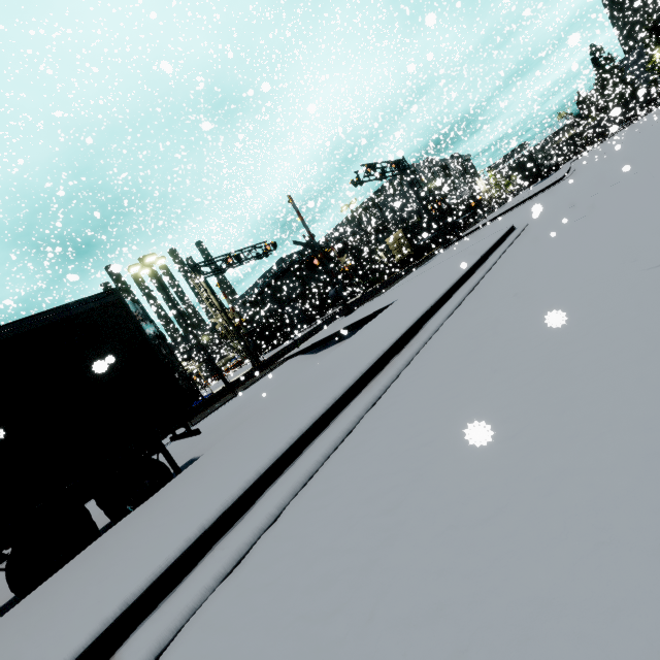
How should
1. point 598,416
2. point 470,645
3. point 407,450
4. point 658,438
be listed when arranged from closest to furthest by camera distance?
point 470,645 < point 658,438 < point 598,416 < point 407,450

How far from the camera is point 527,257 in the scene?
6.67 meters

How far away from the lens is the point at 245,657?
5.52 ft

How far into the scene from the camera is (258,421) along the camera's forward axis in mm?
5578

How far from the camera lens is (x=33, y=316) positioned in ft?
18.3

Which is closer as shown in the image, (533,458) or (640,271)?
(533,458)

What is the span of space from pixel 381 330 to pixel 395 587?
5.57m

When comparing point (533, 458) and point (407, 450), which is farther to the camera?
point (407, 450)

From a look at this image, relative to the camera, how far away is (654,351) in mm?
2033

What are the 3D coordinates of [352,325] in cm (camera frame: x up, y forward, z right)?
(18, 1254, 84)

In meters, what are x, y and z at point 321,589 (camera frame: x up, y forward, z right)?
(-1.41, 1.80, -0.05)

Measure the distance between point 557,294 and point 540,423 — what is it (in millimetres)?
2464

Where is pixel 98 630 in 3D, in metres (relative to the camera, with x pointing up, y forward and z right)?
(-2.01, 2.20, -1.54)

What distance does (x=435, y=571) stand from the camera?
1509 mm

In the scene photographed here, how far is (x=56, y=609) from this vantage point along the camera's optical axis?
2.97m

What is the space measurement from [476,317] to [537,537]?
12.7 feet

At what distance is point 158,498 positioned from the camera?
461 cm

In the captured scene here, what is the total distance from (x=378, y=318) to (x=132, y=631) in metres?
7.76

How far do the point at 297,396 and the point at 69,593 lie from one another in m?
3.40

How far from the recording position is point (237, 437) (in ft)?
17.4

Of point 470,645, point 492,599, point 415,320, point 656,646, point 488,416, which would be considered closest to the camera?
point 656,646

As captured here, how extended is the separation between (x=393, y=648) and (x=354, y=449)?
6.06 feet

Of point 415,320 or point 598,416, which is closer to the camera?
point 598,416
